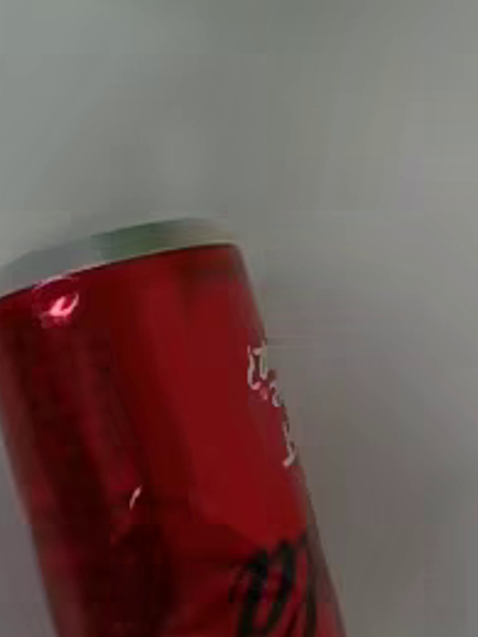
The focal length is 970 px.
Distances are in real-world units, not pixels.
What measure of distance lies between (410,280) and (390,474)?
0.045 metres

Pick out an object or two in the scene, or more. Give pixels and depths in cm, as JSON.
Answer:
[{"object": "red can", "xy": [177, 532], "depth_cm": 15.8}]

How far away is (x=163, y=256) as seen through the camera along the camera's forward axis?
163mm

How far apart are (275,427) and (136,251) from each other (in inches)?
1.60

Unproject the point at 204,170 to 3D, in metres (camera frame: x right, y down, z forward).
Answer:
(-0.008, -0.033, 0.220)

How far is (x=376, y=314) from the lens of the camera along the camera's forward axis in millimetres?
224

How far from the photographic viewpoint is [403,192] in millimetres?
229

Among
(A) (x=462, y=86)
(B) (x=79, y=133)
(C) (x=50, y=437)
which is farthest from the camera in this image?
(A) (x=462, y=86)

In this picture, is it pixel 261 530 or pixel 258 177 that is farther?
pixel 258 177

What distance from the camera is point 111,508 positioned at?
0.159 metres

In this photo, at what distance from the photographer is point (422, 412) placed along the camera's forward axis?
22.4 cm

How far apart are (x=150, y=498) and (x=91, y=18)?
11.5cm

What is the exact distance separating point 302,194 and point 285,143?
0.013m

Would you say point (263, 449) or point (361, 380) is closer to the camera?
point (263, 449)

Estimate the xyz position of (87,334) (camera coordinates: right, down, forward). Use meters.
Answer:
(-0.025, 0.003, 0.160)

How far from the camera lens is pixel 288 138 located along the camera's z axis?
22.5 cm

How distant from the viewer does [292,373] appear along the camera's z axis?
21.9 cm

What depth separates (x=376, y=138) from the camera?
0.229 metres
